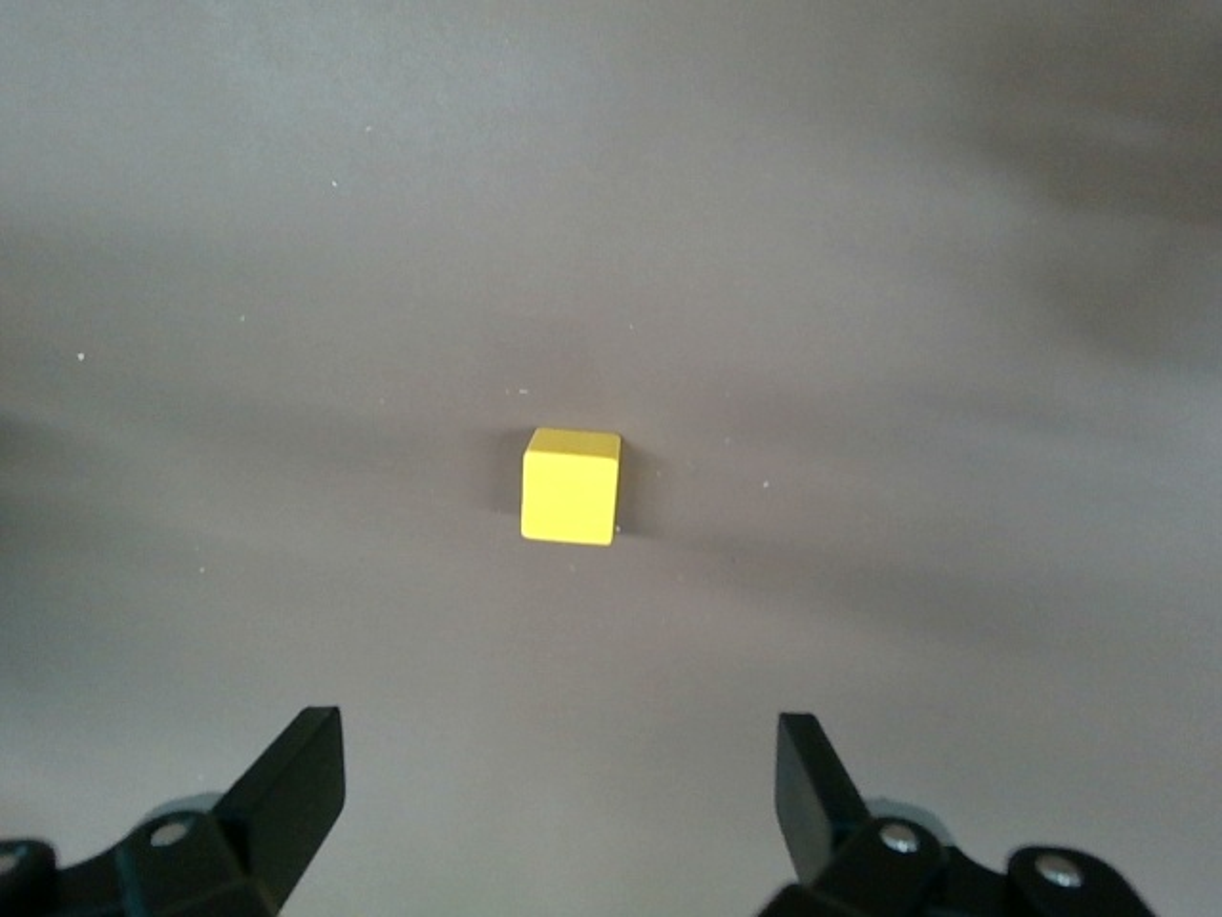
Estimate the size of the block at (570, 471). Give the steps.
Physical span ≈ 6.5 cm
Endpoints: (566, 542), (573, 430)
Apparent span = √((573 - 566)² + (542 - 430)²) = 112 px
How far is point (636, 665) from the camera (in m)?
0.481
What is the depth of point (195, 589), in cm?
48.4
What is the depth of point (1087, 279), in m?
0.391
